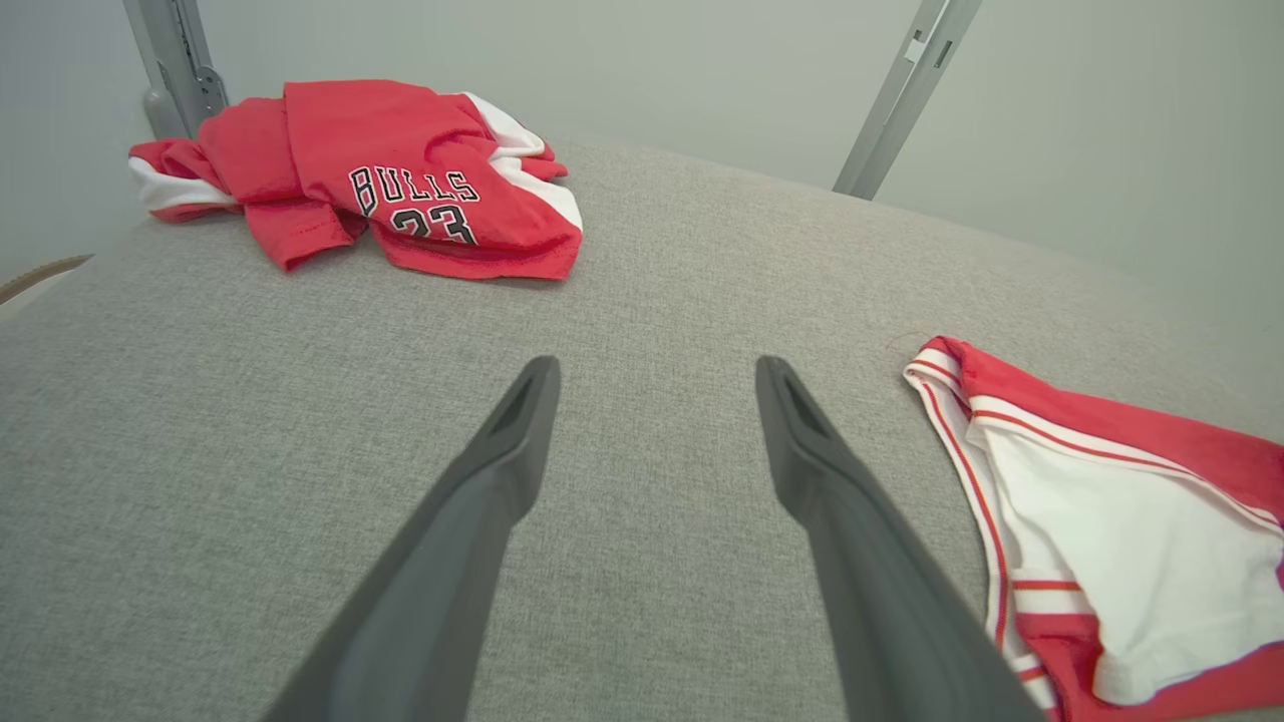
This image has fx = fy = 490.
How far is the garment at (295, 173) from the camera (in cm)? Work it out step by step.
True size ~ 23.2 cm
Edge pixels: (129, 166), (557, 185)
Apparent size = sqrt((557 - 129)**2 + (185 - 166)**2) = 428 px
Depth = focal length * true size / apparent size = 490 * 23.2 / 428 = 26.6 cm
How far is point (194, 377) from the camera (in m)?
0.191
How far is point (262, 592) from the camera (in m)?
0.150
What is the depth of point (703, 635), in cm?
16.9
